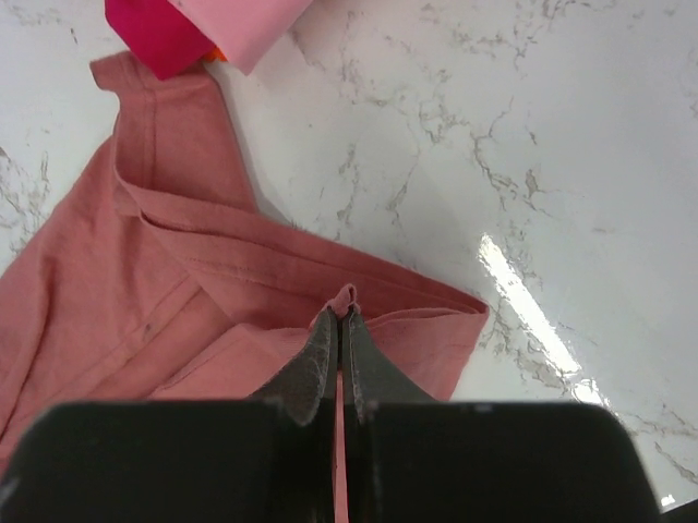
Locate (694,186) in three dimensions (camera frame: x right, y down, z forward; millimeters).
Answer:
(159, -35, 193)

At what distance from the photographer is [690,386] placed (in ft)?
0.66

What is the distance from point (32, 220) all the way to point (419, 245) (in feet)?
0.83

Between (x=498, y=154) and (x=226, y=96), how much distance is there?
15.3 centimetres

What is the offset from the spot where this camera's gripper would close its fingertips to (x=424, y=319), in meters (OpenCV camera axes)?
(0.040, 0.007, 0.058)

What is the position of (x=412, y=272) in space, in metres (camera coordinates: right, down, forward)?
(0.034, 0.005, 0.218)

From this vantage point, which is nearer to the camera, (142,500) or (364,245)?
(142,500)

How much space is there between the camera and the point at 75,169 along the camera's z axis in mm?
269

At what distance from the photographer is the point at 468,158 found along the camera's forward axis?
215mm

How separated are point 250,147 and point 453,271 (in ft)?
0.43

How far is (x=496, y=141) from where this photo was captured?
21.1 centimetres

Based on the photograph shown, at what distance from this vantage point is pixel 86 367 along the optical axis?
0.27 m

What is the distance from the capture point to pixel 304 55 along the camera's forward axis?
0.23 m

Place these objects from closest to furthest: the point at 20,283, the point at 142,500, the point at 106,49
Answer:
the point at 142,500 < the point at 106,49 < the point at 20,283

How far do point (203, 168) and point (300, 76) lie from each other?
0.07 meters

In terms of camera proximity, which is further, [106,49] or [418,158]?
[106,49]

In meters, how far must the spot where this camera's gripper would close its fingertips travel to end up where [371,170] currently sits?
0.10

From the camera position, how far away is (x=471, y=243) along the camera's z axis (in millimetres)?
218

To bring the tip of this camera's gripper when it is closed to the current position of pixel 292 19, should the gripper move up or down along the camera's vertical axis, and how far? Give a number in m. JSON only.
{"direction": "up", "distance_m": 0.118}

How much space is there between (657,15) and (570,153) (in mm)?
68

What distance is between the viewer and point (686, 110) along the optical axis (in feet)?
0.63

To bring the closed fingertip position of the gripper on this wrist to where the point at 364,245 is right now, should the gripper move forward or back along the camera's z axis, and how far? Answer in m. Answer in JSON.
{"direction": "forward", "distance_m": 0.081}

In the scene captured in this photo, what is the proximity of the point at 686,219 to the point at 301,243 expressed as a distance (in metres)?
0.18

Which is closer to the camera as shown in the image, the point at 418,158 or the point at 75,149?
the point at 418,158

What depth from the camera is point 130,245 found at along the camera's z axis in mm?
253

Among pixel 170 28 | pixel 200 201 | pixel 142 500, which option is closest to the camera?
pixel 142 500

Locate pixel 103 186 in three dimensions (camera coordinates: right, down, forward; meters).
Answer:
(-0.146, -0.045, 0.253)
